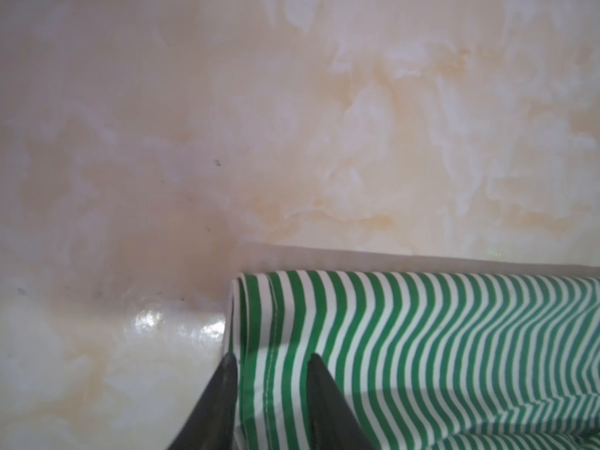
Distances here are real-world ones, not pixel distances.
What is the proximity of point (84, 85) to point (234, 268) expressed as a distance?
3.32 inches

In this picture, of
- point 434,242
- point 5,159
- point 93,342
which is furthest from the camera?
point 434,242

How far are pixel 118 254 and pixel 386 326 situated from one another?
121mm

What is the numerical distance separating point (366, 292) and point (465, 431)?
4.18 inches

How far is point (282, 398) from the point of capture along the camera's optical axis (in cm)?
11.2

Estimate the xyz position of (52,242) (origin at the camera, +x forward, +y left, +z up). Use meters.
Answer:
(0.086, 0.095, -0.006)

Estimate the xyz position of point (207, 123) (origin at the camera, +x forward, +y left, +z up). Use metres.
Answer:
(0.095, 0.037, 0.037)

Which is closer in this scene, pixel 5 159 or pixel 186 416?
pixel 5 159

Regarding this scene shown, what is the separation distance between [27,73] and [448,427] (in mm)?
237

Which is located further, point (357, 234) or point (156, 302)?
point (357, 234)

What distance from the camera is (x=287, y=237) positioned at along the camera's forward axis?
0.375 feet

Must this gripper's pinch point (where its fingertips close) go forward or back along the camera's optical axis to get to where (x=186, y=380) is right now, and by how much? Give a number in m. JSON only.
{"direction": "forward", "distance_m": 0.019}

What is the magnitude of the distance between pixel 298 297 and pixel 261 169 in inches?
2.07

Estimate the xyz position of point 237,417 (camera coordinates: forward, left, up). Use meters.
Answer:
(0.104, 0.027, -0.076)

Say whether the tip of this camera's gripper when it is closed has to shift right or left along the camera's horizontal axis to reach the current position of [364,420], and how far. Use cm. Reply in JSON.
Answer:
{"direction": "right", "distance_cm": 4.3}

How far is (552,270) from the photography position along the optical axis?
0.17m

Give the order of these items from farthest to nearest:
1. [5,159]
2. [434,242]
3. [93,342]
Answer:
1. [434,242]
2. [93,342]
3. [5,159]

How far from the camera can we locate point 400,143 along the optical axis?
12.2 centimetres

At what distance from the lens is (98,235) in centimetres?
9.1

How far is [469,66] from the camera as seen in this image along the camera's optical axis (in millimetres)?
124

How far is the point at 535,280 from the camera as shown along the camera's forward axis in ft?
0.52

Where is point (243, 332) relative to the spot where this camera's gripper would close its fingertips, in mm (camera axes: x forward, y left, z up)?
(4, 11, 11)

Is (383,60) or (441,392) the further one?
(441,392)

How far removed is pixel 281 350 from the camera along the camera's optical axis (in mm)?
105

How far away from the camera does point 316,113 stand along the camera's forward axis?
10.7 centimetres

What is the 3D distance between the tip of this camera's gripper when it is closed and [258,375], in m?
0.01

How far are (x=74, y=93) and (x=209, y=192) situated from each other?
0.183 feet
